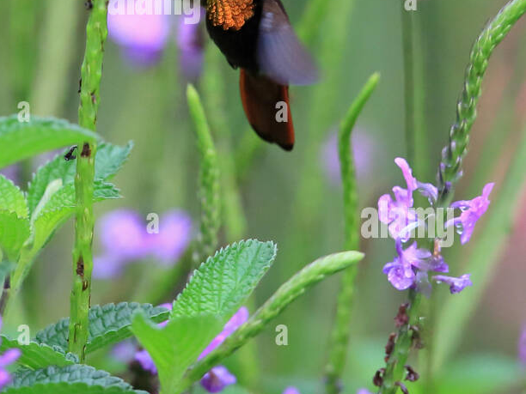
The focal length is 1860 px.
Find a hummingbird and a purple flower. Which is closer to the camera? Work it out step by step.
Hummingbird: at (243, 28), depth ≈ 64.0 cm
Purple flower: at (408, 224), depth ≈ 49.3 cm
Depths: 49.3 < 64.0
Answer: purple flower
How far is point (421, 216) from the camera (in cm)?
49.8
